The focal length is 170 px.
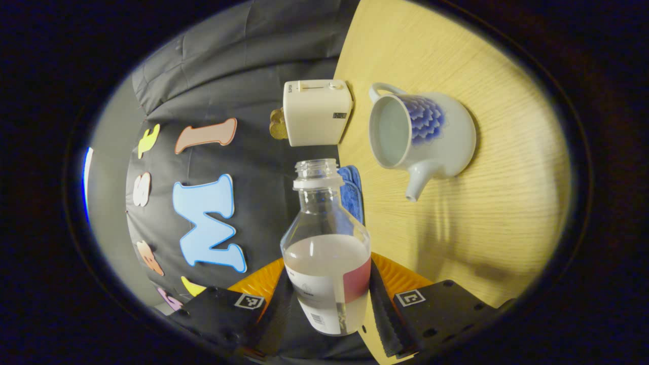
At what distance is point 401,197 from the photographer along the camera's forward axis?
22.8 cm

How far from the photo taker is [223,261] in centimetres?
43.3

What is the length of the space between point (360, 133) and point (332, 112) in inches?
3.32

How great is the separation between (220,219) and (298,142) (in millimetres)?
395

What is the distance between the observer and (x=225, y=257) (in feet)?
1.43

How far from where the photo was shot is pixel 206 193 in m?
0.47

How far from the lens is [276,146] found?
53.0 cm

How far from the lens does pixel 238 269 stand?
0.44 meters

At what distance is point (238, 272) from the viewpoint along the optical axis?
43.5 centimetres

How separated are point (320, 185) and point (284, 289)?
0.08 metres

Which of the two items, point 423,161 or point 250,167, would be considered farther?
point 250,167

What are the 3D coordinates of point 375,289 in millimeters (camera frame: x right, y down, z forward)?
(31, 73, 77)

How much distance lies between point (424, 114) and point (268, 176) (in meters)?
0.49

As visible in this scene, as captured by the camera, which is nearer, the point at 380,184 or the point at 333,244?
the point at 333,244

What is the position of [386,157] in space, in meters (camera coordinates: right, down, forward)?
(0.057, -0.029, 0.141)

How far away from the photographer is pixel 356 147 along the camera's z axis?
0.39 meters

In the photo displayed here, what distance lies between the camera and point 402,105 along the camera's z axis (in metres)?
0.09

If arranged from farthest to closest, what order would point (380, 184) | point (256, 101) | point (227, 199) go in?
point (256, 101) → point (227, 199) → point (380, 184)

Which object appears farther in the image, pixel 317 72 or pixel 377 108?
pixel 317 72

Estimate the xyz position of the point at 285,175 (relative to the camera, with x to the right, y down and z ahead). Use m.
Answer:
(-0.130, -0.036, 0.516)

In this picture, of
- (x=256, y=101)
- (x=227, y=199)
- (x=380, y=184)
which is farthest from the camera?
(x=256, y=101)

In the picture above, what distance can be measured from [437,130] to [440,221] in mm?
122

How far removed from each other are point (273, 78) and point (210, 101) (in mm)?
335
